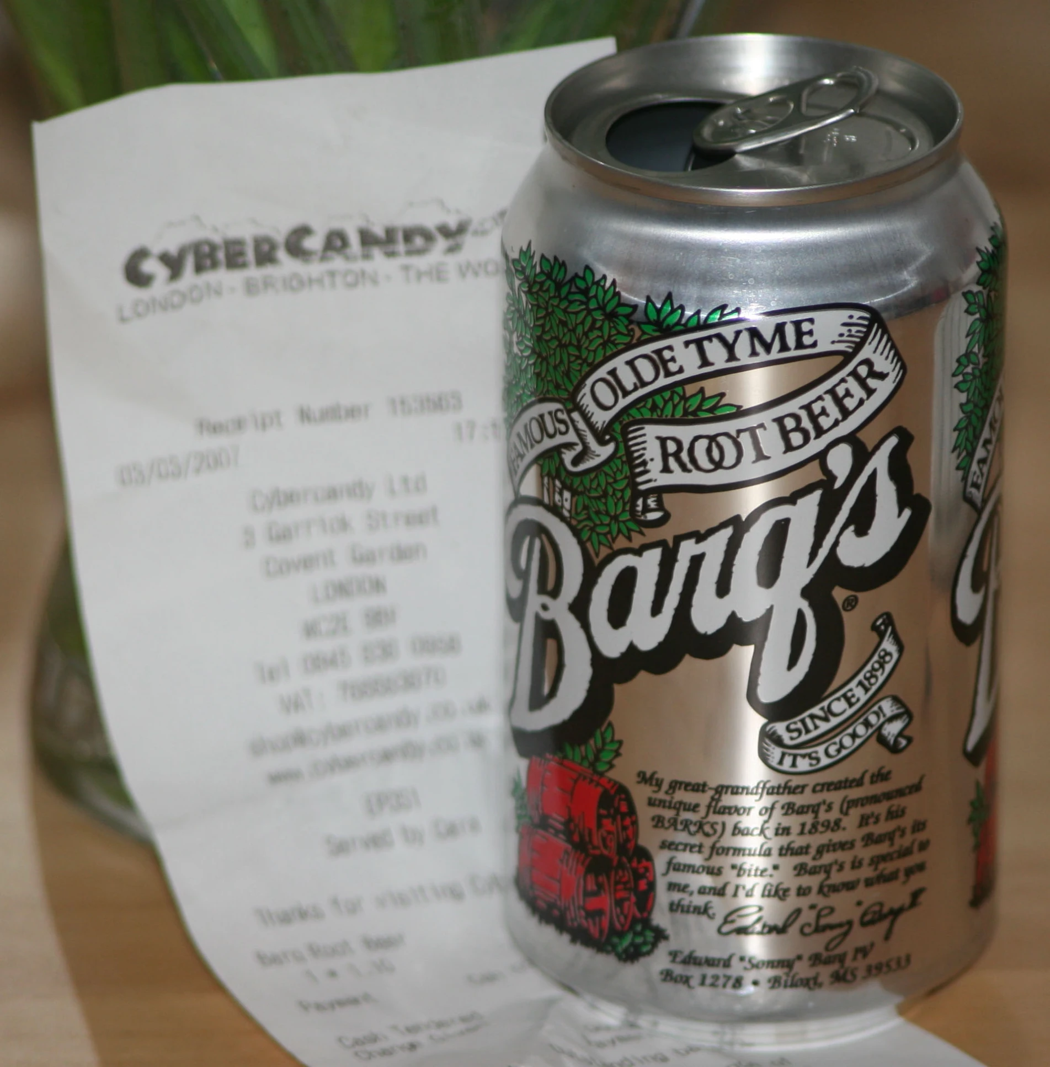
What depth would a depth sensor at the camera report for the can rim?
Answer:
Roughly 28.6 cm from the viewpoint.
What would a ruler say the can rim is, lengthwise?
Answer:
Estimated 5.0 cm.
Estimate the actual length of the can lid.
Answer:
My estimate is 5.5 cm.
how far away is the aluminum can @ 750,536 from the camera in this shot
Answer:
The depth is 29.9 cm.
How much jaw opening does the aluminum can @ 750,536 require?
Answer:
Close to 6.4 cm.
